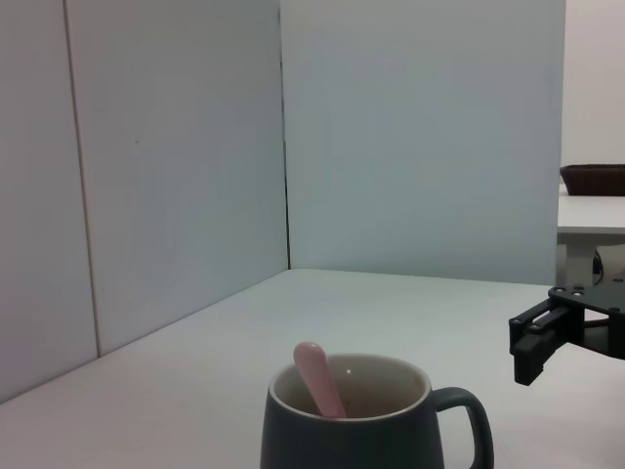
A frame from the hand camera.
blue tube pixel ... Not in this picture.
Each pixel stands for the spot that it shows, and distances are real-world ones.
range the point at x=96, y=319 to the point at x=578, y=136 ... 2.008 meters.
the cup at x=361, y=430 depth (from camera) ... 0.245 meters.
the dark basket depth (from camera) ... 2.113 meters.
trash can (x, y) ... Not in view.
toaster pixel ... Not in frame.
